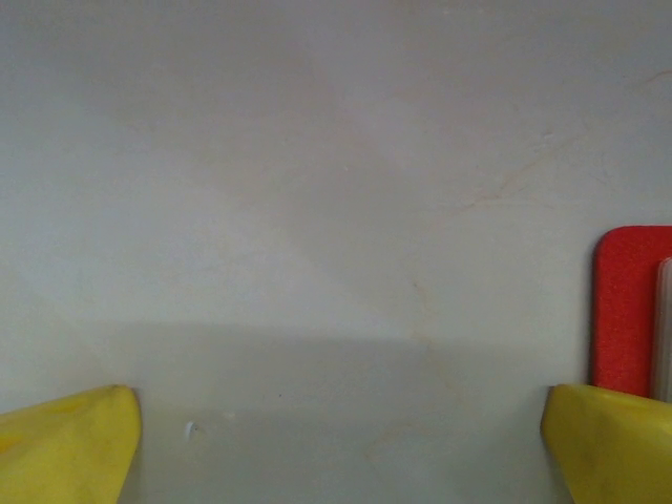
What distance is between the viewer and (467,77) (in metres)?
0.087

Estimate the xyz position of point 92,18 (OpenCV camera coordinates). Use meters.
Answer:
(-0.053, -0.050, 0.088)

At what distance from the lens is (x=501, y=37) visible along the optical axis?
0.283 feet

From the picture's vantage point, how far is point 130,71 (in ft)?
0.291

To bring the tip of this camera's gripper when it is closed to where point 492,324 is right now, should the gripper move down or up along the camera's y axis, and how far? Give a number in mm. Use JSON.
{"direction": "up", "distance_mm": 19}

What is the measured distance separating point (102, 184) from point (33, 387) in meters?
0.051

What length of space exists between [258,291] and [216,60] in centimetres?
5.1

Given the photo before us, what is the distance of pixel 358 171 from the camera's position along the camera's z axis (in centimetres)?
8.9

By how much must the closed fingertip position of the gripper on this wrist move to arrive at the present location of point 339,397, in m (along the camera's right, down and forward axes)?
(-0.001, -0.002, 0.000)

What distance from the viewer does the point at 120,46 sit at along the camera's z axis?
8.8 centimetres

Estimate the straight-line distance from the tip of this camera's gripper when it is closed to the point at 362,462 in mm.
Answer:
15

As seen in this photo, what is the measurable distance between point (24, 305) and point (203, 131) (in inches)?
2.27

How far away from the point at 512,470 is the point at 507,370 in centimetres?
2.4

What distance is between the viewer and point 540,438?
0.093 m

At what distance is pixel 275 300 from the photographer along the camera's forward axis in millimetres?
92

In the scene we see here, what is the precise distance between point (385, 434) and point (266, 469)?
29mm

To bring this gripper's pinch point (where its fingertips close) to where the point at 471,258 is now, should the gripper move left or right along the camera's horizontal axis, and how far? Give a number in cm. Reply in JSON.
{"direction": "right", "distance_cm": 2.8}

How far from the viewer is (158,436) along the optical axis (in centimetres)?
9.6

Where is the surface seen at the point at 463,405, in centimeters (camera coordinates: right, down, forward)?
(2.9, 3.5, 9.3)

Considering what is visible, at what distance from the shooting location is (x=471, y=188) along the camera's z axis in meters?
0.089

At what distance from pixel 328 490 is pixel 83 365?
0.064 m

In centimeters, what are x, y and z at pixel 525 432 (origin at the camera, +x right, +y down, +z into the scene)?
(4.3, 4.1, 9.3)
